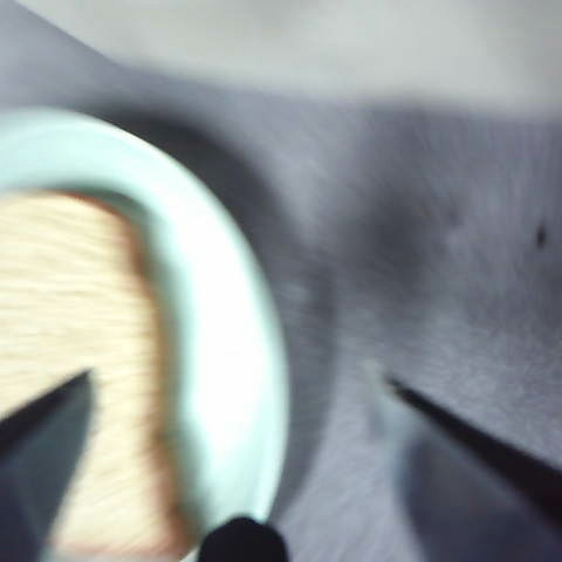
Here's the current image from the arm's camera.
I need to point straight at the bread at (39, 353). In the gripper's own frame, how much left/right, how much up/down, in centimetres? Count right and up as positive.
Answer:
[-7.3, -2.6]
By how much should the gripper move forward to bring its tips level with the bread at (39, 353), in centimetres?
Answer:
6.1
